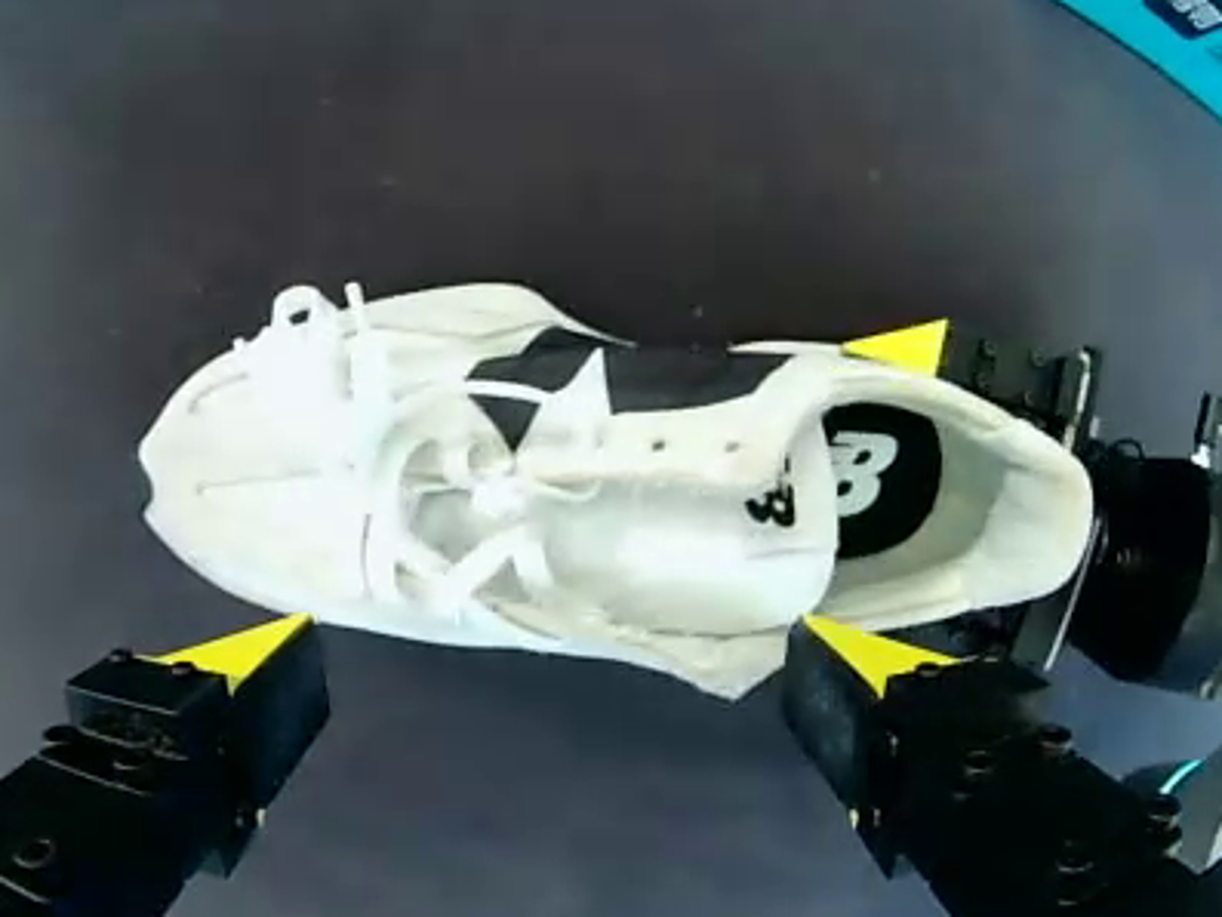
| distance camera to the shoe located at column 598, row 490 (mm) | 147 |
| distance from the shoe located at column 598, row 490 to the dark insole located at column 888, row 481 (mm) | 119 |
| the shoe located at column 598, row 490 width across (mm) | 79 |
